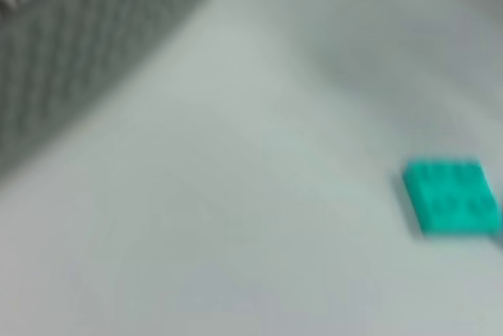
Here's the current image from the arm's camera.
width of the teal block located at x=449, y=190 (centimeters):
3.3
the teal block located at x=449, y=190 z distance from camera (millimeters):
357
